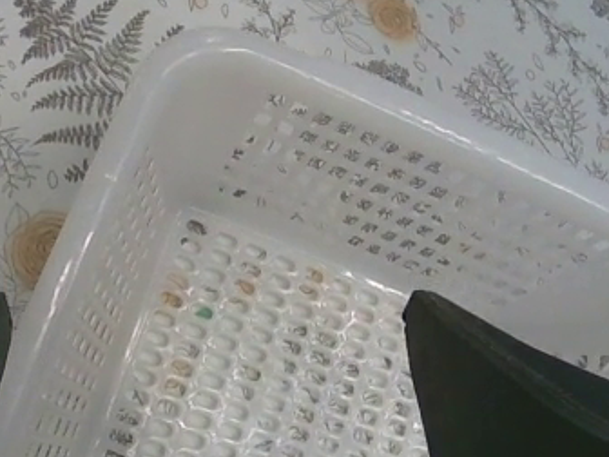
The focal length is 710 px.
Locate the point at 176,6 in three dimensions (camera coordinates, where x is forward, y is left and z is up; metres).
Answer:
(0.378, 0.069, 0.120)

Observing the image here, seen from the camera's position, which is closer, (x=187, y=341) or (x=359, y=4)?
(x=187, y=341)

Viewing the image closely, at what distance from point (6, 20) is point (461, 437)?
1.036 feet

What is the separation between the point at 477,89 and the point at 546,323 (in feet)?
0.47

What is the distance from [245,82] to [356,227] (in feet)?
0.34

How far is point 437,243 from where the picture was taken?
347 millimetres

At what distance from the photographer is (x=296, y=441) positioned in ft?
1.13

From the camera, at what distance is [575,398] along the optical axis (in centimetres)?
9.4

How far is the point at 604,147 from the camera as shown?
45.5 centimetres

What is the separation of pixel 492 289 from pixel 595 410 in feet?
0.93

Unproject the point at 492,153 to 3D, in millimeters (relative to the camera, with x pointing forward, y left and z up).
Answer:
(294, -74, 30)

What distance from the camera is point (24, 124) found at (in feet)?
1.10

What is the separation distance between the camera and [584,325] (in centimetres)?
35.7

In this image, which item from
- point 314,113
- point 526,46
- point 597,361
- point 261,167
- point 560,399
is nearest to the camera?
point 560,399

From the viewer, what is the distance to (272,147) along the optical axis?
12.13 inches

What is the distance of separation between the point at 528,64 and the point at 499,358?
37.7 centimetres

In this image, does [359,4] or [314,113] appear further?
[359,4]

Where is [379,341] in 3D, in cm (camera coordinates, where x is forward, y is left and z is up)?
(37.3, -3.7, -5.8)

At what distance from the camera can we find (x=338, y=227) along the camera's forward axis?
0.35 m

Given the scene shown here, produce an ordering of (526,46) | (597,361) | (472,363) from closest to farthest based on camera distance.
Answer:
(472,363)
(597,361)
(526,46)

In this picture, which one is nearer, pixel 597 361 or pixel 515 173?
pixel 515 173

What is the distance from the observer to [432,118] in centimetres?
28.9

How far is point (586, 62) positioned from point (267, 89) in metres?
0.27
